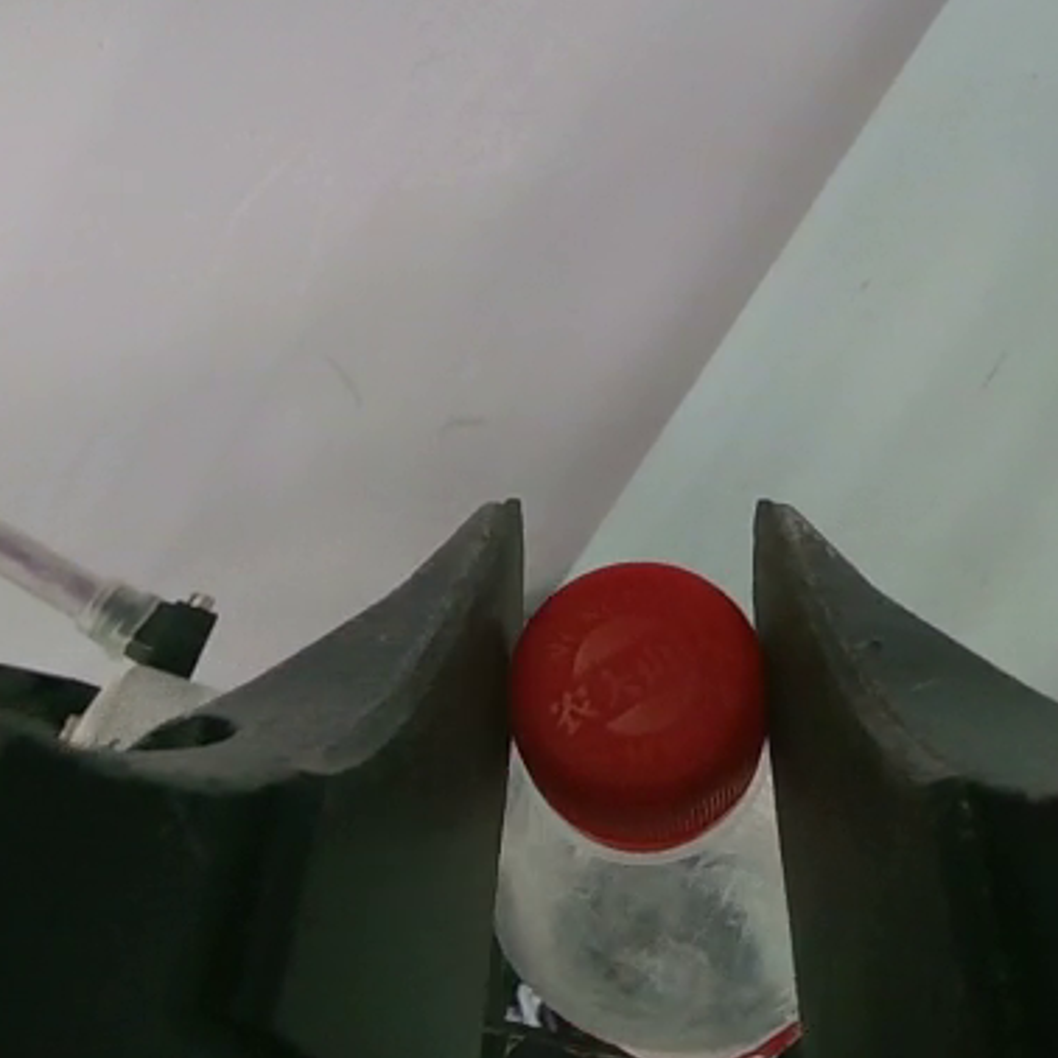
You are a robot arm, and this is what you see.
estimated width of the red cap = 3 centimetres
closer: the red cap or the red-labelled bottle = the red cap
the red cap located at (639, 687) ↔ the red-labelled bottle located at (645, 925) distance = 10 centimetres
